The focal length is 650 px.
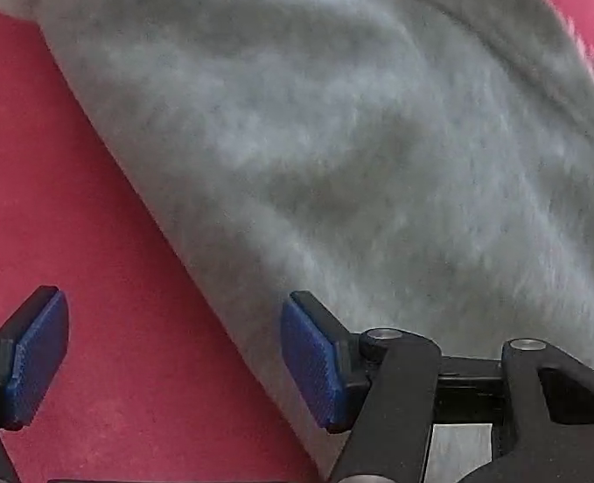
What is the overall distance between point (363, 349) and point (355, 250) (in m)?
0.09

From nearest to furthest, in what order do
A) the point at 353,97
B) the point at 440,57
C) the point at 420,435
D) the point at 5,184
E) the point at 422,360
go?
the point at 420,435 → the point at 422,360 → the point at 5,184 → the point at 353,97 → the point at 440,57

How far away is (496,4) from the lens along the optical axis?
0.25 meters

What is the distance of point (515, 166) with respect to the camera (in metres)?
0.25

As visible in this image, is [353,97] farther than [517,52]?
No

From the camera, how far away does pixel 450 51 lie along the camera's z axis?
0.798 feet

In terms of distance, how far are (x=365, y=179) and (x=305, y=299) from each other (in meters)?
0.07

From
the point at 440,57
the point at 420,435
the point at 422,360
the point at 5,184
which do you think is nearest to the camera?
the point at 420,435

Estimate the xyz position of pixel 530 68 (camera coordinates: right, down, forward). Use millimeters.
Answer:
(103, -70, 264)

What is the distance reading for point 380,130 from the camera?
20.8cm

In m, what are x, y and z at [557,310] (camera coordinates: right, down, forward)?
(0.101, 0.029, 0.240)

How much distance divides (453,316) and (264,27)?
0.11 metres

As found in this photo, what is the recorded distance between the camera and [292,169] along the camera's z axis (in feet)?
0.61

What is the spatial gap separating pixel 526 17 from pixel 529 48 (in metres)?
0.01

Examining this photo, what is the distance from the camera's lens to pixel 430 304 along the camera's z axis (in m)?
0.21

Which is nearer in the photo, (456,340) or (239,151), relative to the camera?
(239,151)

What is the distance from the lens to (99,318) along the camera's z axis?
0.570 feet

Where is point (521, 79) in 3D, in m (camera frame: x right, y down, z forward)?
(0.098, -0.065, 0.264)

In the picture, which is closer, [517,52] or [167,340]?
[167,340]

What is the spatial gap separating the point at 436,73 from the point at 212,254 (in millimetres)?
116

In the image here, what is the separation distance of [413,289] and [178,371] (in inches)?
3.08

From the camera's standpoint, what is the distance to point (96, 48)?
17.0cm

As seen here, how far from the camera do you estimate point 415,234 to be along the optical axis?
0.694 feet
